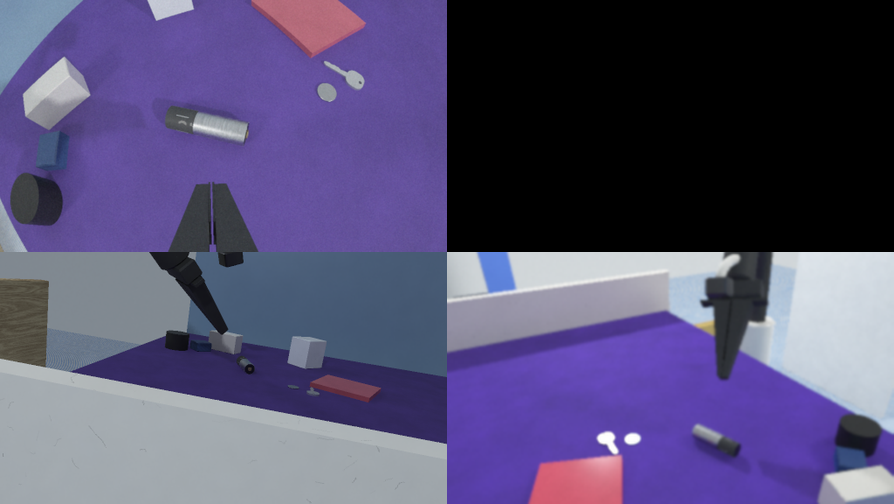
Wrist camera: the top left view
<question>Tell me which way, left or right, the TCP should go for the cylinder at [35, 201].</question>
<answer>left</answer>
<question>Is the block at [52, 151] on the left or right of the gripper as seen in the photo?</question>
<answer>left</answer>
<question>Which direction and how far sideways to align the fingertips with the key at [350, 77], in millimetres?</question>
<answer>right: 146</answer>
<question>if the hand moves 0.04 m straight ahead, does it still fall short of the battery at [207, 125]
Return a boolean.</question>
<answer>True</answer>
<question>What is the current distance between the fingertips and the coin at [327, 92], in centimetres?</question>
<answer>16.0</answer>
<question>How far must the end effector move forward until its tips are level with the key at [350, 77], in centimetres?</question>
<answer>11.7</answer>
